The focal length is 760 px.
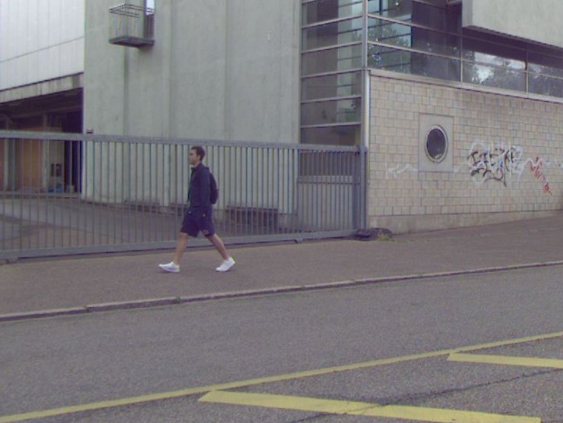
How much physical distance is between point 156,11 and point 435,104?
10064 mm

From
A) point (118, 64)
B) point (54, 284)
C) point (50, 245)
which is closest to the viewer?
point (54, 284)

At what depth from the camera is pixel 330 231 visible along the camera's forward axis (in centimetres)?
1729

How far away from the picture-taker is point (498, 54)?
2080 cm

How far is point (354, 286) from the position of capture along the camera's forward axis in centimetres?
1000

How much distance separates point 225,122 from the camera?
846 inches

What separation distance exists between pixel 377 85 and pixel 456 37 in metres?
3.26

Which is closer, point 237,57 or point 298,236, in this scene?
point 298,236

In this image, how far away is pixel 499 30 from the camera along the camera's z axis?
1917cm

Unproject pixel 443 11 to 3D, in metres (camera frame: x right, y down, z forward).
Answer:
(4.24, -5.04, 19.49)

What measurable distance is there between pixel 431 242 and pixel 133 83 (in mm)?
13930

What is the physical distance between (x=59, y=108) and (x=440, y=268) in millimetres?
33089

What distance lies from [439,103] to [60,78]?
19.9 metres

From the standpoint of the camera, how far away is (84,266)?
11.5 meters

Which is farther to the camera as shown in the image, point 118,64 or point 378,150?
point 118,64

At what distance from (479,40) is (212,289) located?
42.5 ft

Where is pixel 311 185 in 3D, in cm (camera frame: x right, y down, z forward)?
(76, -62, 1870)

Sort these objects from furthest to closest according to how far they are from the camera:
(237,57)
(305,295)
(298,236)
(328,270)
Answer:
1. (237,57)
2. (298,236)
3. (328,270)
4. (305,295)

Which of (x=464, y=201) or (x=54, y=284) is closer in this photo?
(x=54, y=284)

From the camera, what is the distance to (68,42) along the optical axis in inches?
1296

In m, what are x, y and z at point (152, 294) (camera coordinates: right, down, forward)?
(-1.55, 0.97, 9.72)

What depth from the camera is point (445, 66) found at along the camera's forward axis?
63.6ft

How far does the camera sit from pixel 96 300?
9.29m
